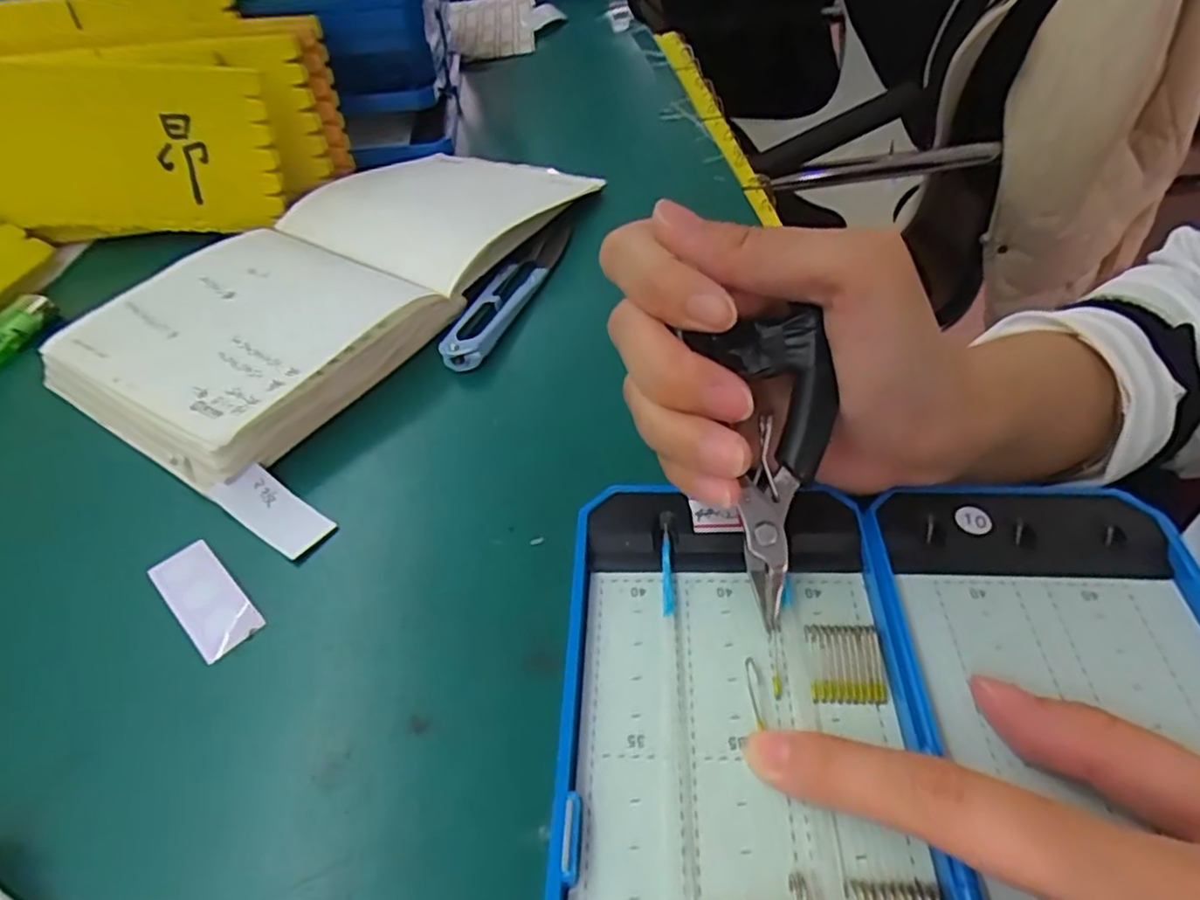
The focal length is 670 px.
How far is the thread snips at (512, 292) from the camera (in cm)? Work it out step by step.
Opposite edges: (571, 213), (446, 368)
Actual size ≈ 9.2 cm
Apparent size = √((571 − 446)² + (368 − 213)²) = 199 px
Distance = focal length × actual size / apparent size = 670 × 9.2 / 199 = 31.0 cm
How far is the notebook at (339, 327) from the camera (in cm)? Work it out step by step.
Opposite edges: (117, 438), (583, 175)
Actual size ≈ 25.4 cm
Apparent size = √((583 − 117)² + (438 − 175)²) = 535 px
Distance = focal length × actual size / apparent size = 670 × 25.4 / 535 = 31.8 cm
